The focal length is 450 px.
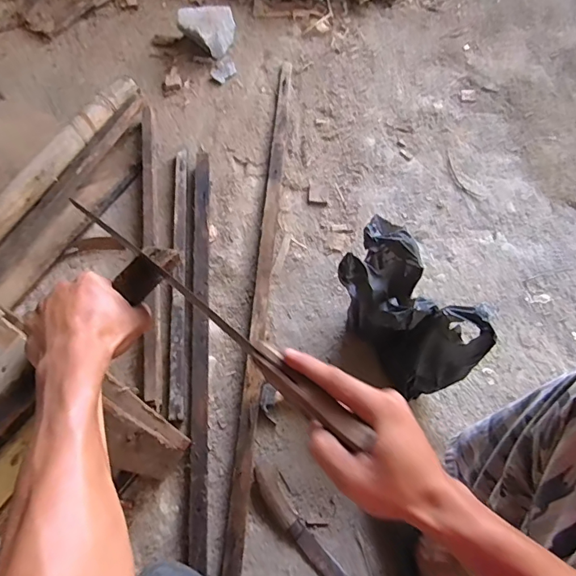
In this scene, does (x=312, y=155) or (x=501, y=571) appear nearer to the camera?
(x=501, y=571)

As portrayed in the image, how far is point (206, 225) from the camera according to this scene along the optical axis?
95.6 cm

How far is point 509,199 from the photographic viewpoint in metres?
1.06

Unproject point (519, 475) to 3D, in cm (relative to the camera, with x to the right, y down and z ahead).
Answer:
(24.9, 20.1, 46.4)

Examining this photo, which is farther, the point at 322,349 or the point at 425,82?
the point at 425,82

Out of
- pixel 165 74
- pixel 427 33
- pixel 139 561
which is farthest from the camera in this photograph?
pixel 427 33

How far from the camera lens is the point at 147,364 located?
795mm

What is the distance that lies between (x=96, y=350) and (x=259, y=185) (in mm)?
720

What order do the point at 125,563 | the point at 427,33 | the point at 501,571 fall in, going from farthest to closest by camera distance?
1. the point at 427,33
2. the point at 501,571
3. the point at 125,563

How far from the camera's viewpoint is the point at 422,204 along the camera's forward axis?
1.05 m

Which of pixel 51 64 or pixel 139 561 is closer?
pixel 139 561

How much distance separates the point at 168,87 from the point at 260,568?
1.08m

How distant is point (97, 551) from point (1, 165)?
105.4cm

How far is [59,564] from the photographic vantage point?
234 millimetres

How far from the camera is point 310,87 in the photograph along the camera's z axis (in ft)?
3.87

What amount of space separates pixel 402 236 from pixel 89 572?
2.057 ft

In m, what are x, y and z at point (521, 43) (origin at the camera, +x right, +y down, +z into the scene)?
(0.649, -0.676, 1.273)

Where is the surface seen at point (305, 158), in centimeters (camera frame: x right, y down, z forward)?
(4.3, -30.8, 108.8)

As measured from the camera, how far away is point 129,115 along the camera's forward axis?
3.441 ft

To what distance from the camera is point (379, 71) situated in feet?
4.01

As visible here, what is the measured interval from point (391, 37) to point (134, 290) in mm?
1177

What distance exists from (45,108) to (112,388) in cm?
75.5

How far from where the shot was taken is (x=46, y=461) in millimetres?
285
